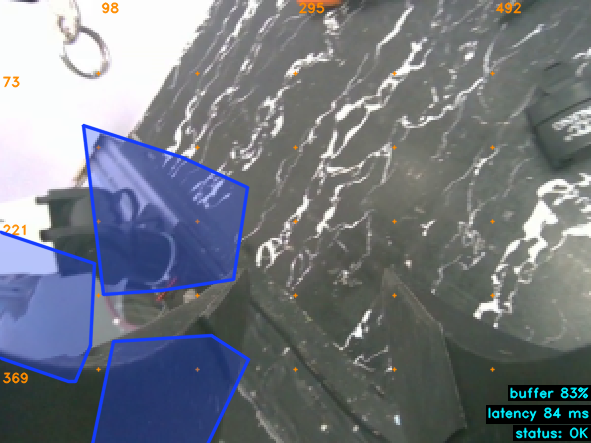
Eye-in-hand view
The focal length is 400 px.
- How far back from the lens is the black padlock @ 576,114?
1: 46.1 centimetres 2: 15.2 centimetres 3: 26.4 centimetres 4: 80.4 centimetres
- 3
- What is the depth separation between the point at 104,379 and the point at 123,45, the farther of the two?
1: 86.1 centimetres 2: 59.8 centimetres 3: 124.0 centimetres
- 2
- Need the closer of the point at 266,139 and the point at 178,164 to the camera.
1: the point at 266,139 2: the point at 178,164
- 1
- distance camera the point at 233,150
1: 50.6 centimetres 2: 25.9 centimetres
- 1
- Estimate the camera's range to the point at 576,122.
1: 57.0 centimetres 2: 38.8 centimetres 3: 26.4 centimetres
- 3
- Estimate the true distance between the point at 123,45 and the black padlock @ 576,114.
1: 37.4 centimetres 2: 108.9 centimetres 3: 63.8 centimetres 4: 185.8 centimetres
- 3
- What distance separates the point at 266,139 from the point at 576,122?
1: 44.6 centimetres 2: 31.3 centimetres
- 2
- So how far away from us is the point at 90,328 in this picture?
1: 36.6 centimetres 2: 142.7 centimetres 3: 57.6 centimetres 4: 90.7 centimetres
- 3
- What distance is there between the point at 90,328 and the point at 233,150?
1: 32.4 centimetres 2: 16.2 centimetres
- 1
